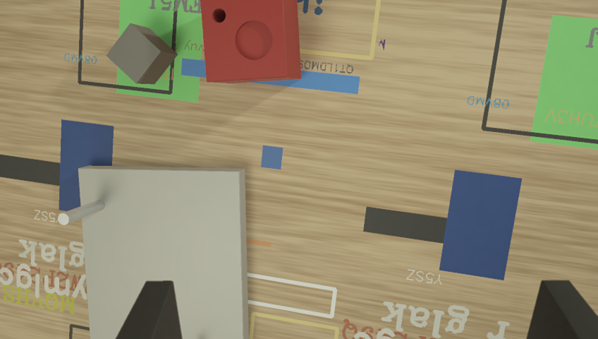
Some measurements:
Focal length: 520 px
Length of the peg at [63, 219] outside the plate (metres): 0.053
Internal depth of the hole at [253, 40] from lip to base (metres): 0.004
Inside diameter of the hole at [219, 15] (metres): 0.010
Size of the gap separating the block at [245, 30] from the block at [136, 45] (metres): 0.045
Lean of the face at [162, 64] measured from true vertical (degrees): 0
